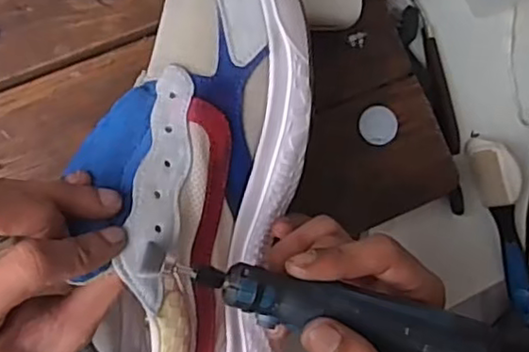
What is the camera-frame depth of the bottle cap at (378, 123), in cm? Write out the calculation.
Opposite edges: (378, 104), (378, 146)
Actual span across the view ~ 2.9 cm
Span in the image = 146 - 104 = 42 px
Focal length ~ 640 px
Distance from the camera = focal length * actual span / span in the image = 640 * 2.9 / 42 = 44.2 cm
